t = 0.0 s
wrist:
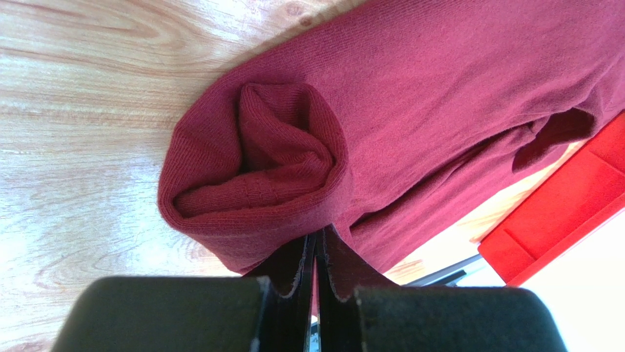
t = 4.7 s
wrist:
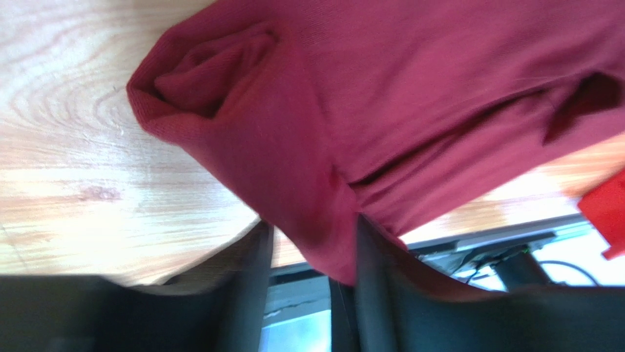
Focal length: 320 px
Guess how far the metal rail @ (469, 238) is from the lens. about 397 mm
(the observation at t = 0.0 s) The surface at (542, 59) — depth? about 158 mm
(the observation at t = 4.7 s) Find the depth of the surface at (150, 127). about 104 mm
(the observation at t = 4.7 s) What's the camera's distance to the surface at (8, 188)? about 126 mm
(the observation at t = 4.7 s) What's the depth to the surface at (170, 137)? about 105 mm
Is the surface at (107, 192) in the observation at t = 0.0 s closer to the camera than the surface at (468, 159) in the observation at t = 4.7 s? yes
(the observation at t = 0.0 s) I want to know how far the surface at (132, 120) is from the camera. about 85 mm
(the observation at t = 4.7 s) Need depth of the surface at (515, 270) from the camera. about 471 mm
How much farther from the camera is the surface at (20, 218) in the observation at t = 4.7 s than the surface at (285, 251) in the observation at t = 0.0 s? 43 mm
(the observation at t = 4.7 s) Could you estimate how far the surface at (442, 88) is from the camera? about 153 mm
